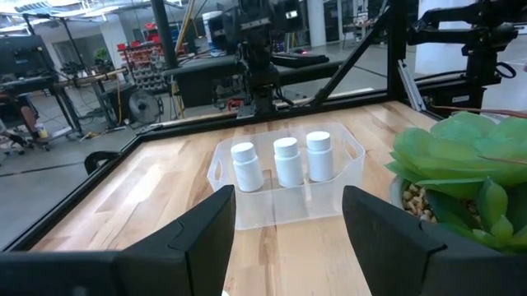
### How far are you from the bottle at [249, 177]? Measure from the fingertips. I need it in mm. Tell me briefly.
Estimated at 322 millimeters.

### How far are you from the white cap at [317, 138]? Measure from the fingertips. I need it in mm. Tell me briefly.
Estimated at 304 millimeters.

